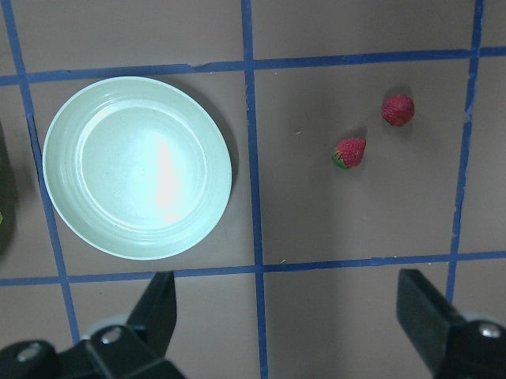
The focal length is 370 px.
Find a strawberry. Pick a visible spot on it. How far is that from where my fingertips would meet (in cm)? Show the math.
Where the fingertips would meet: pixel (285, 277), depth ≈ 15.9 cm
Strawberry: pixel (349, 155), depth ≈ 39.2 cm
Ahead = object depth − fingertip depth = 39.2 − 15.9 = 23.3 cm
Right of the fingertips ≈ 8.4 cm
Down from the fingertips ≈ -7.3 cm
Straight-line distance = √(ahead² + right² + down²) = √(23.3² + 8.4² + (-7.3)²) = 25.8 cm
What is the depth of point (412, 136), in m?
0.416
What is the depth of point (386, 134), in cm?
41.5
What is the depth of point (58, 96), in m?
0.396
